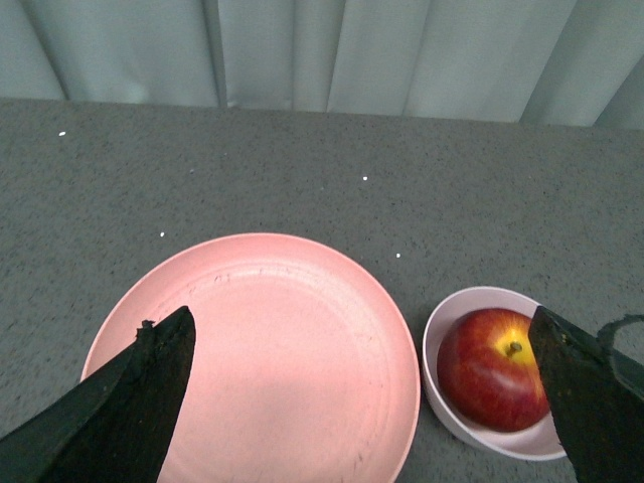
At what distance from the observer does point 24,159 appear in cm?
42.7

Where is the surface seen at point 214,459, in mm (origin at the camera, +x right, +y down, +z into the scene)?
(-69, 138, 260)

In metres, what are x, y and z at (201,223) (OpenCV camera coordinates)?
(-0.117, -0.023, 0.394)

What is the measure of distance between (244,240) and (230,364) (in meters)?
0.10

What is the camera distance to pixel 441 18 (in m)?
0.44

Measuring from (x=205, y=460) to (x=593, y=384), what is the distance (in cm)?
24.7

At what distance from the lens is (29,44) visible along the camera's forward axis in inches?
17.61

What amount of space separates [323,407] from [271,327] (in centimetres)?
7.4

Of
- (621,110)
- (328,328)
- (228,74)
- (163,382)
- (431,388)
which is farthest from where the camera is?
(621,110)

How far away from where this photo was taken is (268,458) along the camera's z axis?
264 mm

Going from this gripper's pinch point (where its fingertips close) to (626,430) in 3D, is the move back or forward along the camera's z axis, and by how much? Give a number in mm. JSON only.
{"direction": "back", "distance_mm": 29}

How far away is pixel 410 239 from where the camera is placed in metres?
0.41

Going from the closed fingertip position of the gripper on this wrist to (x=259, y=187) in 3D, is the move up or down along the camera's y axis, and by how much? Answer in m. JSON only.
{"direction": "up", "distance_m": 0.083}

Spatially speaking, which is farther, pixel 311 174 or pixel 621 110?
pixel 621 110

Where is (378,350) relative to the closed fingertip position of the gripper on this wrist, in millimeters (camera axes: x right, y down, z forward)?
(34, 62, 211)

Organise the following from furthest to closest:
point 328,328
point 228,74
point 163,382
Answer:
point 228,74
point 328,328
point 163,382

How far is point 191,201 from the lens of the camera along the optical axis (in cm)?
41.2

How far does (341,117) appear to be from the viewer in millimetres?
540

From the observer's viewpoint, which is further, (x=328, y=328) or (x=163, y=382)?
(x=328, y=328)

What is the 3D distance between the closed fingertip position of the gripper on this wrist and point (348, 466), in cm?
20.5

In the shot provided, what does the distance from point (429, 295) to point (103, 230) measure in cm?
31.1

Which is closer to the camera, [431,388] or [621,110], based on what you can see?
[431,388]

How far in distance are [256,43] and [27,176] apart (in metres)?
0.28

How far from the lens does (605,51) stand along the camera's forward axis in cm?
49.3

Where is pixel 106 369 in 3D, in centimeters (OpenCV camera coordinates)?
(-4.1, 2.3, 7.5)

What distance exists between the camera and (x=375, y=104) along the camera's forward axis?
51.4 centimetres

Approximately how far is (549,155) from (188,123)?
478mm
